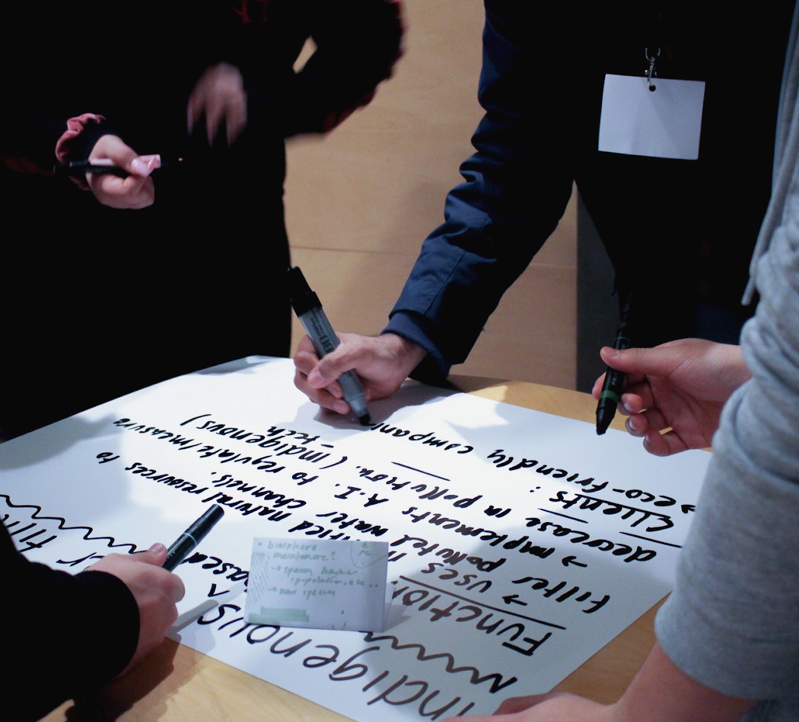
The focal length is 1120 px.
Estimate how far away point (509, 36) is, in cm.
101.6
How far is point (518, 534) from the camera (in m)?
0.792
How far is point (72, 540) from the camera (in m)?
0.794
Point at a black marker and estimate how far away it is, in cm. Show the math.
Pixel: (324, 339)
Opposite edges: (288, 268), (368, 424)
Span in the image = √((368 - 288)² + (424 - 268)²) = 175 px
Physical span ≈ 15.1 cm
Depth = focal length × physical span / span in the image = 1120 × 15.1 / 175 = 96.6 cm
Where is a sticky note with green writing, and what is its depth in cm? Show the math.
Pixel: (318, 583)
Opposite edges: (248, 581), (385, 586)
Span in the image = √((385 - 248)² + (586 - 581)²) = 137 px
Physical span ≈ 8.8 cm
Depth = focal length × physical span / span in the image = 1120 × 8.8 / 137 = 71.9 cm
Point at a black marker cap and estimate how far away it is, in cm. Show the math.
Pixel: (301, 293)
Opposite edges: (291, 267), (308, 310)
Span in the image = √((308 - 291)² + (310 - 267)²) = 46 px
Physical span ≈ 4.0 cm
Depth = focal length × physical span / span in the image = 1120 × 4.0 / 46 = 97.4 cm
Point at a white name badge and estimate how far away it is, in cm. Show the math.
Pixel: (651, 117)
Opposite edges: (602, 113), (701, 120)
Span in the image = √((701 - 602)² + (120 - 113)²) = 99 px
Physical span ≈ 8.5 cm
Depth = focal length × physical span / span in the image = 1120 × 8.5 / 99 = 96.2 cm
